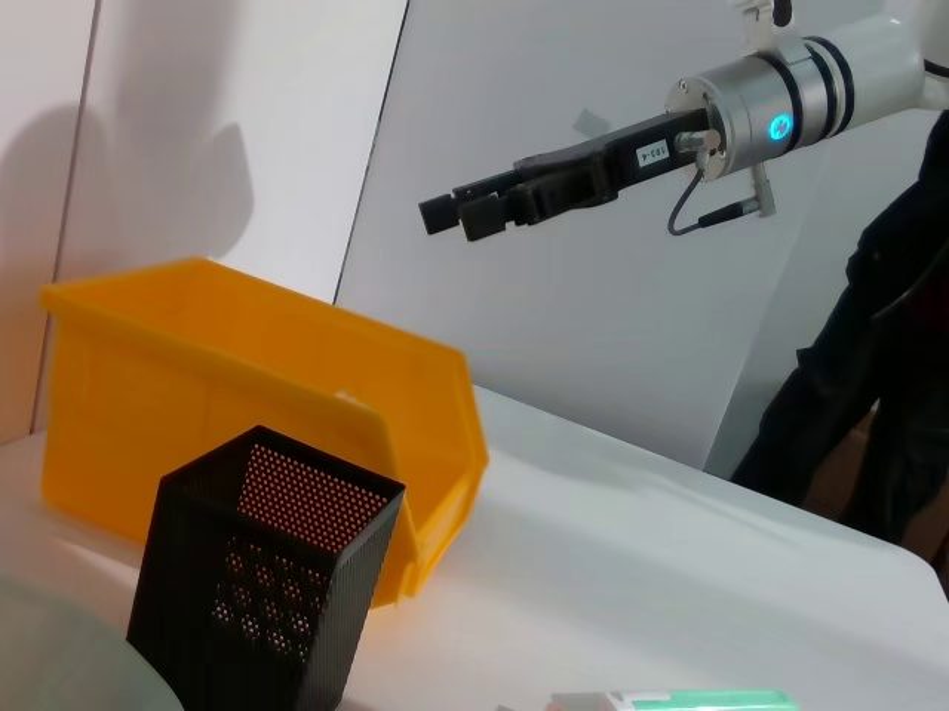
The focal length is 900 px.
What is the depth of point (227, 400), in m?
0.433
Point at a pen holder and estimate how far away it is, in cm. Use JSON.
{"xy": [269, 579], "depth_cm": 32.6}
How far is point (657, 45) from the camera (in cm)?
79.4
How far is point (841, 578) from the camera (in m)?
0.689
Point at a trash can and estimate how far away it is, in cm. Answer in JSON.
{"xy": [224, 372], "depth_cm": 42.8}
